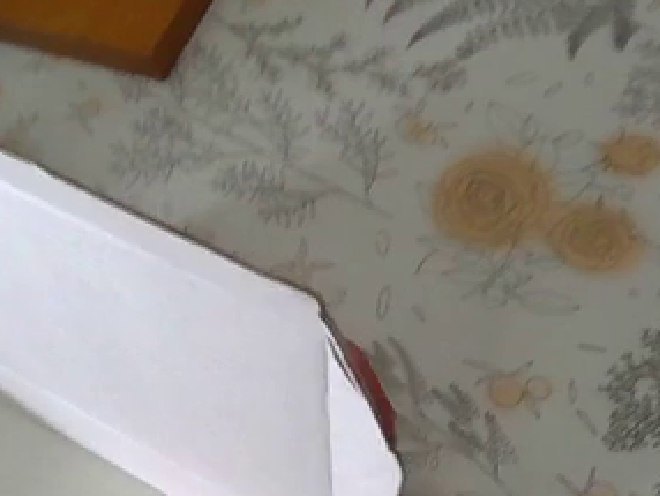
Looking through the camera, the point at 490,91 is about thirty-seven centimetres away.
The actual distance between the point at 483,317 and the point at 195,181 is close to thirteen centimetres.
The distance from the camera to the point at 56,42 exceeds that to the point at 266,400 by twenty-one centimetres.
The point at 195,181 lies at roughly thirty-seven centimetres from the camera.
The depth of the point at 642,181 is thirty-four centimetres.
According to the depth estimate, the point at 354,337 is thirty-three centimetres from the camera.
